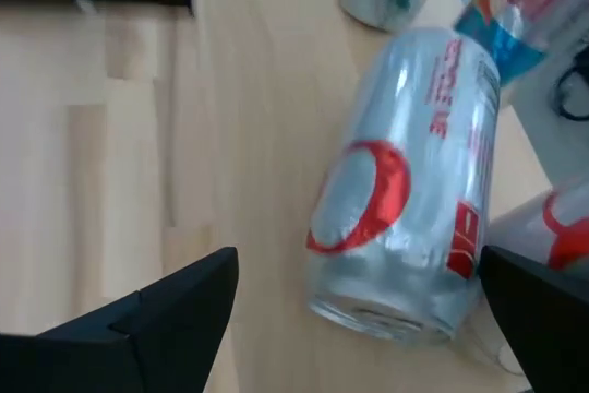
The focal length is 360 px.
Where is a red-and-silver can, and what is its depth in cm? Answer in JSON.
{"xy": [394, 240], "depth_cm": 10.4}
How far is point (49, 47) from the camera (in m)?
0.331
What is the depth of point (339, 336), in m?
0.150
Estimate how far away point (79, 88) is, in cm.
32.2
